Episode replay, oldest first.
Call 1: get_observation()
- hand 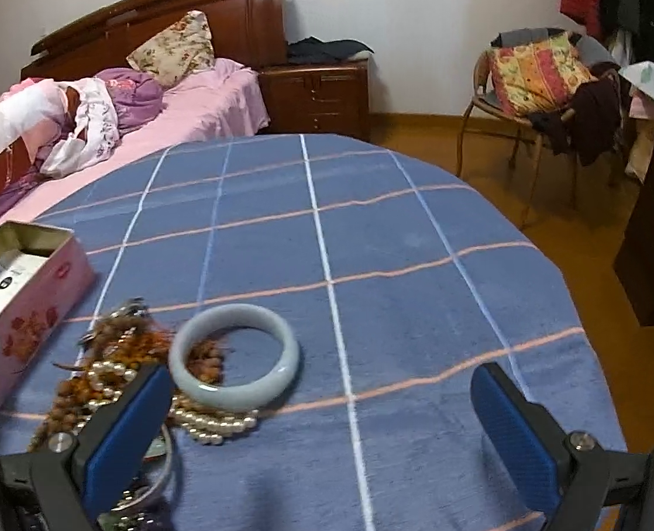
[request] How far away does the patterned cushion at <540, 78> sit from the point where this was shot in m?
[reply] 1.032 m
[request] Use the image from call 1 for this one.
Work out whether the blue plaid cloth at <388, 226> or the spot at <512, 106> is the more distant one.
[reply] the spot at <512, 106>
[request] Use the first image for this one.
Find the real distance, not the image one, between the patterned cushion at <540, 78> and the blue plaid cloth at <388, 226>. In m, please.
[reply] 1.255 m
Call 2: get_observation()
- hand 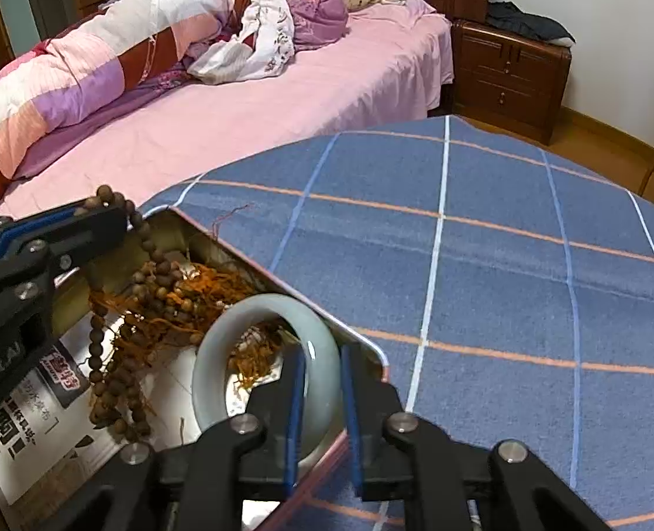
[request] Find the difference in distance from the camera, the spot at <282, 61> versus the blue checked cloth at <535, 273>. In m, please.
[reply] 0.619 m
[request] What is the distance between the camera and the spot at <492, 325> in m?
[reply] 0.177 m
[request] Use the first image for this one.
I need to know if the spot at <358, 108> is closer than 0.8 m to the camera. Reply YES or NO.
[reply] NO
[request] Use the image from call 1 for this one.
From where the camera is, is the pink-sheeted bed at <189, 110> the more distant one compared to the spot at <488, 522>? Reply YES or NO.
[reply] YES
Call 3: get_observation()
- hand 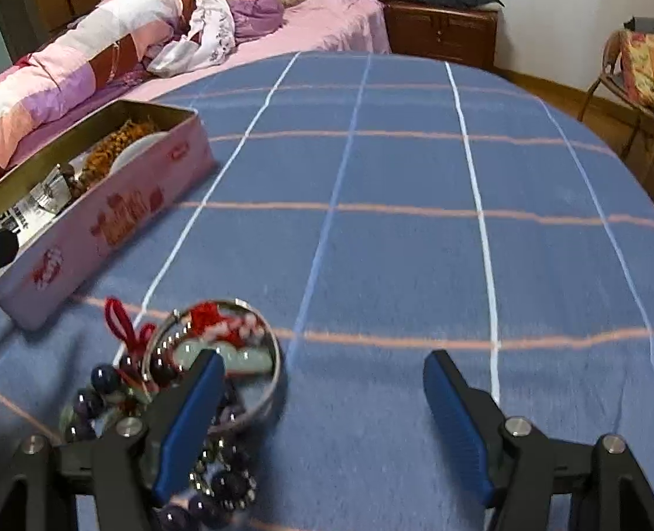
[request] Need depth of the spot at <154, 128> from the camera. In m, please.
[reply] 0.283 m
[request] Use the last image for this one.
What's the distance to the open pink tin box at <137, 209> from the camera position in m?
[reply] 0.221 m
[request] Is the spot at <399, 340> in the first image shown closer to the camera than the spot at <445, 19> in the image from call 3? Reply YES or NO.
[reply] YES
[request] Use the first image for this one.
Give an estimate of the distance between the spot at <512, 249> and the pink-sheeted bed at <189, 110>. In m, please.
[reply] 1.281 m
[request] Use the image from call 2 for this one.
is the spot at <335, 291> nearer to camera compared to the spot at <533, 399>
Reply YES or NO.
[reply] NO
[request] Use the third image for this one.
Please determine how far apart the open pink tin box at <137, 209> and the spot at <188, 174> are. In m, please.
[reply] 0.050 m
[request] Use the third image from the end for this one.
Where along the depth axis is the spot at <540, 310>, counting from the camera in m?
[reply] 0.196 m
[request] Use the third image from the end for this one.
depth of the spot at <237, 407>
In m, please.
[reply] 0.164 m
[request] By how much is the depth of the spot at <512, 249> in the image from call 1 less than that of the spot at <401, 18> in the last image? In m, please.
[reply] 1.121 m
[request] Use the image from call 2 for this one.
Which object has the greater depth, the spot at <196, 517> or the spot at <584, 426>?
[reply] the spot at <584, 426>
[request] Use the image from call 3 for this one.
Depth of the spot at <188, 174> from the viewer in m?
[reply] 0.250 m
